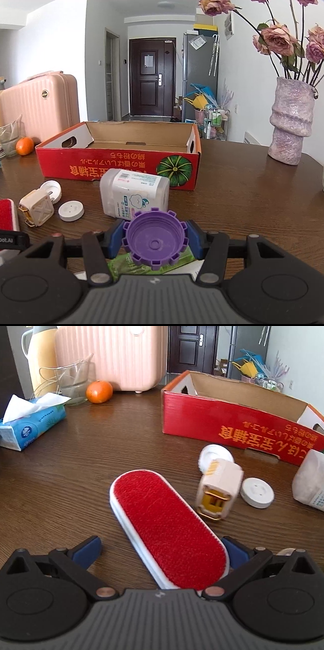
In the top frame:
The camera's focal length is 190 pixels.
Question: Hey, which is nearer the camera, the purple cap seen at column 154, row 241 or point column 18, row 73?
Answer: In the depth comparison of the purple cap seen at column 154, row 241 and point column 18, row 73, the closer one is the purple cap seen at column 154, row 241.

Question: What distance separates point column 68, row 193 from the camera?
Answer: Along the camera's viewing axis, point column 68, row 193 is 30.0 cm out.

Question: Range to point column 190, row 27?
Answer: The z-distance from the camera to point column 190, row 27 is 360.2 cm.

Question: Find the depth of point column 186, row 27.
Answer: The camera is separated from point column 186, row 27 by 361.0 cm.

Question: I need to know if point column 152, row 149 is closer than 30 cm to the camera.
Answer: no

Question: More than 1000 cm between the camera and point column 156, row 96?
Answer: no

